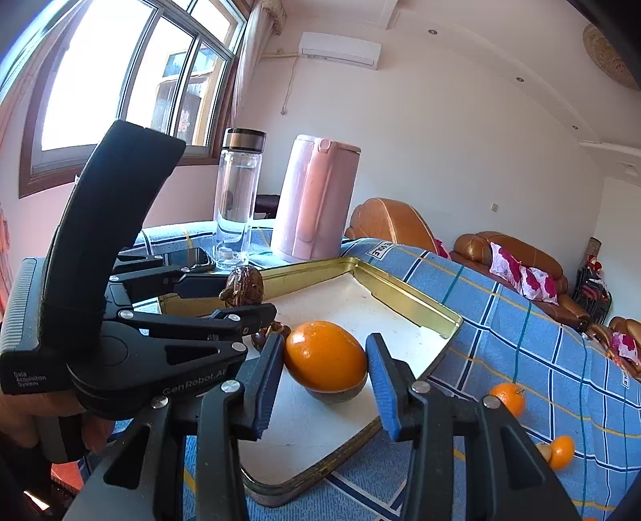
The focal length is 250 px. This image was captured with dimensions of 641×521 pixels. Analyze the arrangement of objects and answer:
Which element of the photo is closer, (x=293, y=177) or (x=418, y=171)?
(x=293, y=177)

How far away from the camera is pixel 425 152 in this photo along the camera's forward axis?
212.5 centimetres

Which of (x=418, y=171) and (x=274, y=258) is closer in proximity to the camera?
(x=274, y=258)

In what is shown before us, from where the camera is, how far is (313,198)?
0.337m

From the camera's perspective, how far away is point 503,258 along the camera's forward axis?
6.227 ft

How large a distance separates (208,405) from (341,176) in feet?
1.253

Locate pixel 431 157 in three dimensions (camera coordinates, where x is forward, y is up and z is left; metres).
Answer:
(2.140, 1.211, -1.110)

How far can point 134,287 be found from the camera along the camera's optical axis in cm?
12.0

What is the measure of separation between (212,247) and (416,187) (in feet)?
7.815

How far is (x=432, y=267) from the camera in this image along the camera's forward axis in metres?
0.415

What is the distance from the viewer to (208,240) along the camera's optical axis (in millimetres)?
410

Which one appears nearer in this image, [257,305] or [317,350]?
[317,350]

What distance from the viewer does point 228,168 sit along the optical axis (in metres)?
0.309

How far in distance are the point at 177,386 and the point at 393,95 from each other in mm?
2700

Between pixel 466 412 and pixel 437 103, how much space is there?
2.813 metres

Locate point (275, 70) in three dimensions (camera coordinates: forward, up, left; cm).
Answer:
(182.6, 210.0, 48.6)

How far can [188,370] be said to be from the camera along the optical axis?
0.079m

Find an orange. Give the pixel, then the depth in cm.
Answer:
(325, 356), 10.3 cm
